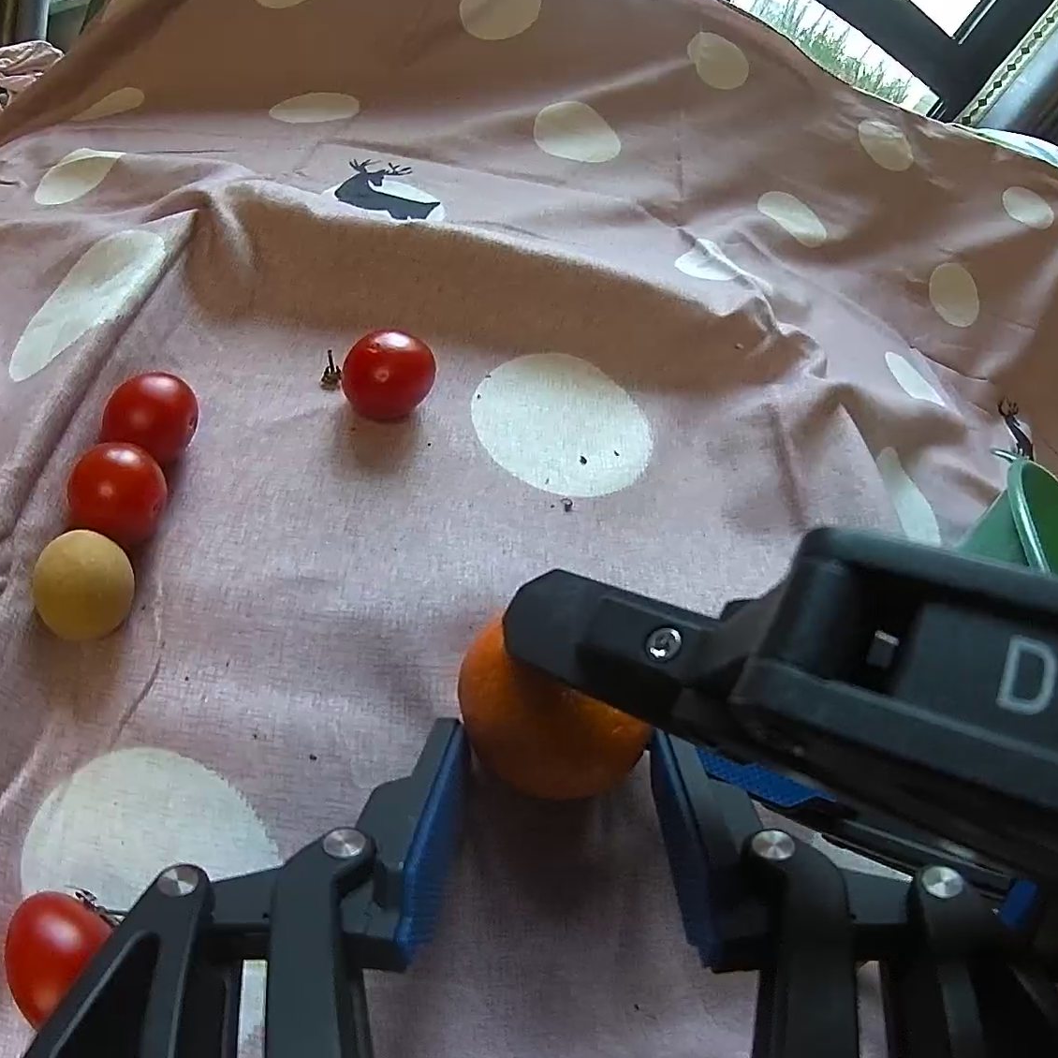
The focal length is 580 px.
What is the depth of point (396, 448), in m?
0.164
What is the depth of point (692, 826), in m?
0.087
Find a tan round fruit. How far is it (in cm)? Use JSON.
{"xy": [84, 584], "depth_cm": 9.1}
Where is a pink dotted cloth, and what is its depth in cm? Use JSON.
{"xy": [382, 636], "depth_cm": 13.4}
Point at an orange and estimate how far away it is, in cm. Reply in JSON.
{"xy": [541, 739], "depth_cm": 10.2}
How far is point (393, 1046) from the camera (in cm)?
8.6
